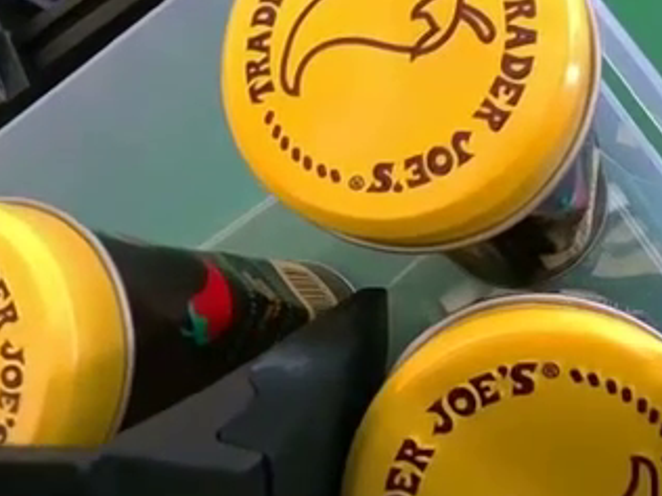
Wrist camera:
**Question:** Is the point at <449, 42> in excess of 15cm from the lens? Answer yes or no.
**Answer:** no

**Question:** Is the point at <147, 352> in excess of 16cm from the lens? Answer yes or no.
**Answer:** no

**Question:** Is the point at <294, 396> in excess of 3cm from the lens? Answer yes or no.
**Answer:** yes

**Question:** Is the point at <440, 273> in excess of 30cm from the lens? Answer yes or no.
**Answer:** no

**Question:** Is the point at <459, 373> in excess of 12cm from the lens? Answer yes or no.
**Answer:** no

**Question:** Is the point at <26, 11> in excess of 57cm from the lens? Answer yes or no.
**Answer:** no

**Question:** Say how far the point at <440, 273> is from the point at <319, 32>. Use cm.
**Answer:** around 11.4cm

